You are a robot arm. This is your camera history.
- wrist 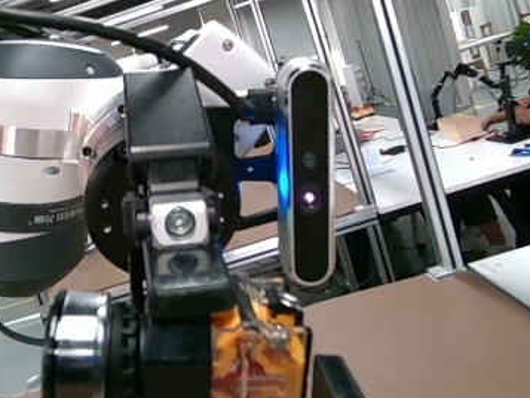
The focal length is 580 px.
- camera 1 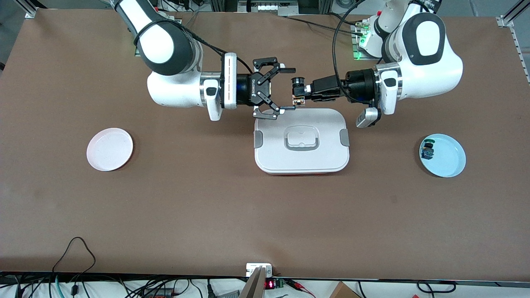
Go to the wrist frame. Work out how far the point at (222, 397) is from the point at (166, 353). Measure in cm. around 2.4 centimetres
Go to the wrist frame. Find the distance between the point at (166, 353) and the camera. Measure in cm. around 18.1 centimetres
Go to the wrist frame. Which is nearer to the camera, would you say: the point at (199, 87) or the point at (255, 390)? the point at (255, 390)
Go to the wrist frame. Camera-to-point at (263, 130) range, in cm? around 29.4 centimetres
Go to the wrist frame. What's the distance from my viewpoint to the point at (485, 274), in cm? around 127.0 centimetres
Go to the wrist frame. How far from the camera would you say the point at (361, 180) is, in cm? around 199.8 centimetres
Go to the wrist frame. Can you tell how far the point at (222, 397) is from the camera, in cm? around 18.9 centimetres
